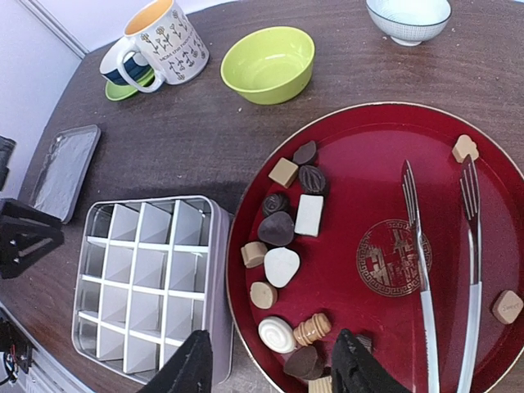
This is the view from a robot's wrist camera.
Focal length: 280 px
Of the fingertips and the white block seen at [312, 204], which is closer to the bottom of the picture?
the fingertips
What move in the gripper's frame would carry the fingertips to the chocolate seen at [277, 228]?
right by 0.8 centimetres; down by 4.2 centimetres; forward by 15.5 centimetres
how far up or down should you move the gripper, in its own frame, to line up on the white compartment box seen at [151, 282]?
down by 10.1 centimetres
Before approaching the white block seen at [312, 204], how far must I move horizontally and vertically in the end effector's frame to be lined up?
right by 3.9 centimetres; down by 2.1 centimetres
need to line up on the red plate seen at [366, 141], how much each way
right by 10.1 centimetres; up by 2.9 centimetres
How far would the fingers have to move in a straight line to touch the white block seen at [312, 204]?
roughly 16.9 centimetres
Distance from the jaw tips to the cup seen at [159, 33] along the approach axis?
roughly 30.1 centimetres
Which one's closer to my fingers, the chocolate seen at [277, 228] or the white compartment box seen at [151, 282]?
the chocolate
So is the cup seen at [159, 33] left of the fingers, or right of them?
left
